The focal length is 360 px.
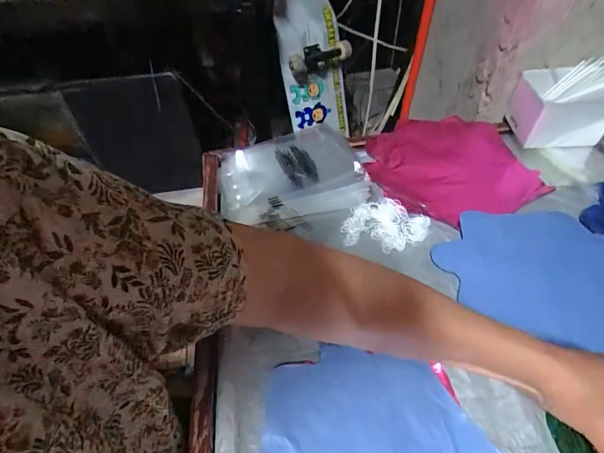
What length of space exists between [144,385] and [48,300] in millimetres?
113

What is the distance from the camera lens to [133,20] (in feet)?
2.76

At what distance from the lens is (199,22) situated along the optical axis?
846 millimetres

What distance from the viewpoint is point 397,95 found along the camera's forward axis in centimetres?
100.7

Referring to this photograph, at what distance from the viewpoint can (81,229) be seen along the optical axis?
0.639 ft

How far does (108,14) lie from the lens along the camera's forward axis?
2.693 ft

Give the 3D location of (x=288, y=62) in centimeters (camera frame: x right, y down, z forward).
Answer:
(-3.9, -47.3, 103.6)

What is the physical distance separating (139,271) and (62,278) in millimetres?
38

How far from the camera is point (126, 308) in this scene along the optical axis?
0.739 feet

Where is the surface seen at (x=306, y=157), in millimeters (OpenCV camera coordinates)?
(8, -104, 545)

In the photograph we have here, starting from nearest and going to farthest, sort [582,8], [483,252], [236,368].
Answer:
[236,368]
[483,252]
[582,8]

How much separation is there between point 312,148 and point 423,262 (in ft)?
0.80

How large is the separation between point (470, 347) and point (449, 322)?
0.03 metres

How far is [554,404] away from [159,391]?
1.032 feet

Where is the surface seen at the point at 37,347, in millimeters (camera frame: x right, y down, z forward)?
(-137, 63, 193)

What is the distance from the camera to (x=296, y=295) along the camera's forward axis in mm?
294

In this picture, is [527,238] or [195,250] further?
[527,238]

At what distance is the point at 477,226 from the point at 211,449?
0.40 m

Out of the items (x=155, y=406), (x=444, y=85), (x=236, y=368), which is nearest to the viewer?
(x=155, y=406)

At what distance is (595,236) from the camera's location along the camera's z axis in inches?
18.26

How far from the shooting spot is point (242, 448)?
0.33 metres

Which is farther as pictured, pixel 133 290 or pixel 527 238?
pixel 527 238

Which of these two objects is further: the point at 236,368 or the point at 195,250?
the point at 236,368
